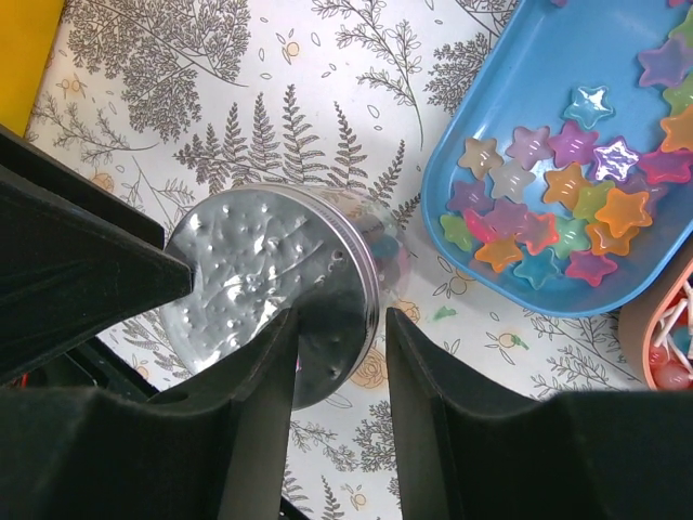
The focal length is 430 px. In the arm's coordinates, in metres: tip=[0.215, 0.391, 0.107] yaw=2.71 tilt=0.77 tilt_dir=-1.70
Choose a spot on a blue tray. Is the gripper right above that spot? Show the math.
Blue tray: pixel (552, 49)
Where the gripper would land: (342, 319)
Error right in the picture ~ 0.075 m
Error up in the picture ~ 0.112 m
Picture right, in the arm's axes = (cos(yaw), sin(yaw)) = (cos(2.71), sin(2.71)) = (-0.908, 0.418)
Picture up, in the arm's axes = (-sin(yaw), cos(yaw)) = (-0.418, -0.908)
Move = error right * picture right + error up * picture up = 0.075 * (-0.908, 0.418) + 0.112 * (-0.418, -0.908) = (-0.115, -0.070) m
Target = tip + move = (0.215, 0.391) + (-0.115, -0.070) = (0.100, 0.321) m
Length of the move = sqrt((-0.115)**2 + (-0.070)**2) = 0.135 m
Lined up (within 0.02 m)? 0.135 >= 0.02, so no
